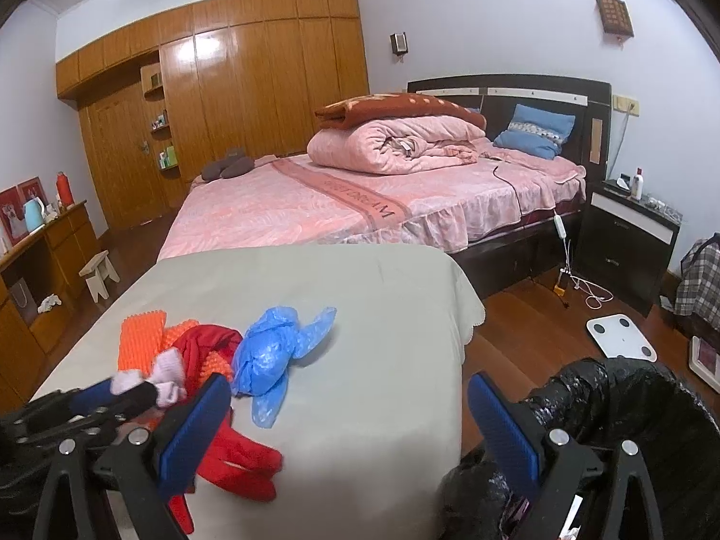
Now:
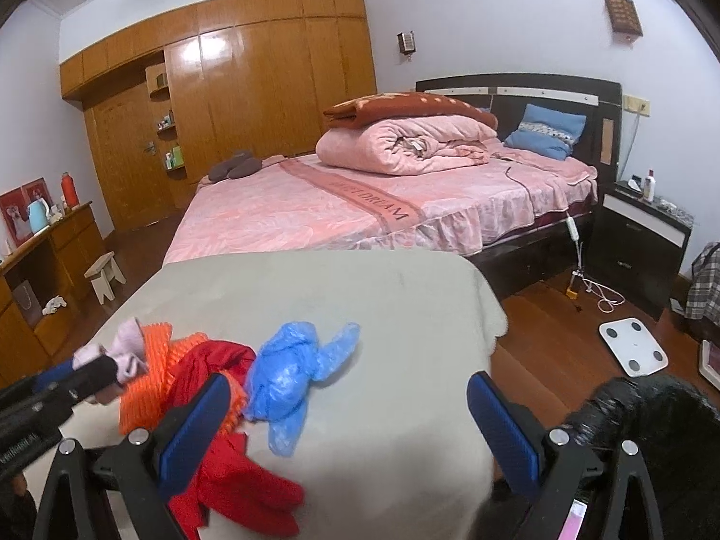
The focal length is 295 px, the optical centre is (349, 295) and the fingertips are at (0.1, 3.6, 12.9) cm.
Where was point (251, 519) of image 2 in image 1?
[233, 484]
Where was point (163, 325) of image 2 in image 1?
[158, 312]
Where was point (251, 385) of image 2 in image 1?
[237, 362]
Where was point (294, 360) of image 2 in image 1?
[276, 339]
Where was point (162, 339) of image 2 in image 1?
[157, 325]
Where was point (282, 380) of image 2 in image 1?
[264, 356]
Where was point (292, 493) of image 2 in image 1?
[271, 461]
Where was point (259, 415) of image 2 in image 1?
[243, 389]
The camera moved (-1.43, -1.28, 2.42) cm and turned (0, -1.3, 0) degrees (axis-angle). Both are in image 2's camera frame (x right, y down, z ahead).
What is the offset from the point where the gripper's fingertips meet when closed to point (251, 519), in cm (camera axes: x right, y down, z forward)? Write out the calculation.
Match in image 1: (233, 484)
Lens distortion: too large to triangulate
Estimated depth ≈ 14.2 cm
Right of the camera ≈ -6.4 cm
Down from the camera ≈ 14.6 cm
Offset = (right, down, depth) − fingertips = (-6.4, 14.6, 14.2) − (0.1, 3.6, 12.9) = (-6.5, 11.0, 1.3) cm
Between the fingers? no
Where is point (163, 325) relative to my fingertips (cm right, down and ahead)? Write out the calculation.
Match in image 1: (158, 312)
Lens distortion: too large to triangulate
Estimated depth ≈ 28.6 cm
Right of the camera ≈ -21.2 cm
Down from the camera ≈ 3.4 cm
Offset = (right, down, depth) − fingertips = (-21.2, 3.4, 28.6) − (0.1, 3.6, 12.9) = (-21.3, -0.2, 15.7) cm
Between the fingers? no
